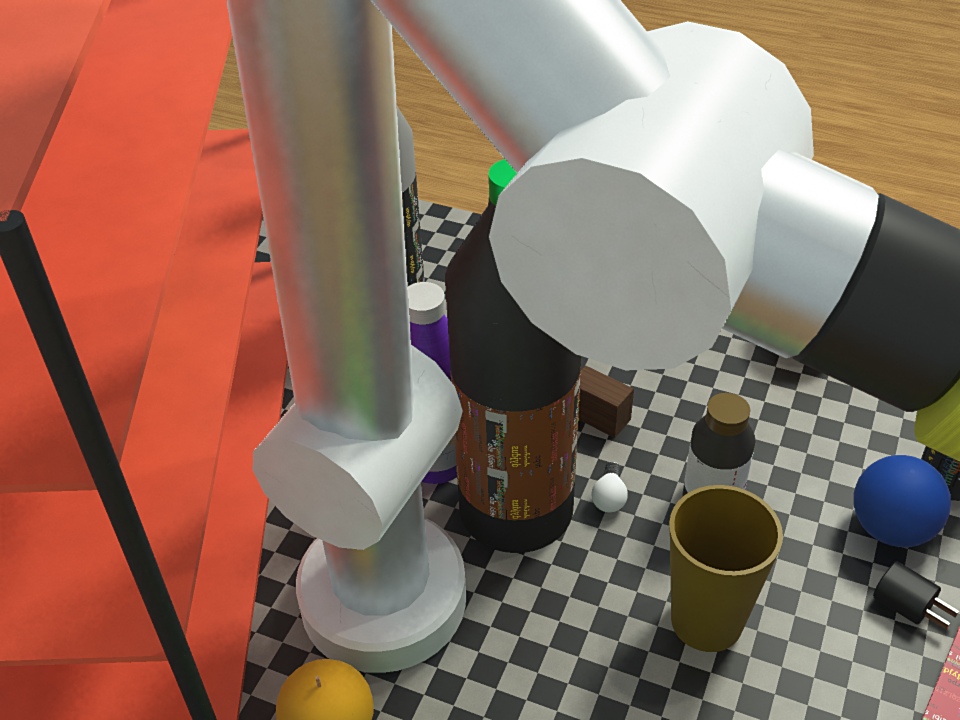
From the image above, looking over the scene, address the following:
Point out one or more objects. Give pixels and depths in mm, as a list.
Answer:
- cup (724, 544): 786 mm
- bottle (508, 402): 738 mm

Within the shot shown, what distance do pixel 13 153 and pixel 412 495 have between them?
0.344m

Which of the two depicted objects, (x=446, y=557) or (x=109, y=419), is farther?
(x=446, y=557)

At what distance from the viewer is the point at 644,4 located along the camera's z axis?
9.972ft

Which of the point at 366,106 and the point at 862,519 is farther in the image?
the point at 862,519

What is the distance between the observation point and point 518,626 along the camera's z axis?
2.650 feet

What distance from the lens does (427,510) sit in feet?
2.896

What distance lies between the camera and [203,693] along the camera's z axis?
2.129 feet

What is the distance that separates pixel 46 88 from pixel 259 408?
502mm

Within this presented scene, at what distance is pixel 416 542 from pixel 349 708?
0.111m

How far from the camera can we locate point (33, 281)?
1.405ft

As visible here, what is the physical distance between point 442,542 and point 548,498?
8.2 centimetres

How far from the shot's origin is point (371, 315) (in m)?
0.587

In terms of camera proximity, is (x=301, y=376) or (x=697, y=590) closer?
(x=301, y=376)

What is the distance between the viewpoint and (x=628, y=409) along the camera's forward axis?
92.7 cm

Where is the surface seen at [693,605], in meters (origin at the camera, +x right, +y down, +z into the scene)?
(0.139, 0.160, 0.750)

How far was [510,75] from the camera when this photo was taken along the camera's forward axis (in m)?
0.396

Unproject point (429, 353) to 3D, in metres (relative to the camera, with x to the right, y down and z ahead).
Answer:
(-0.036, -0.005, 0.810)
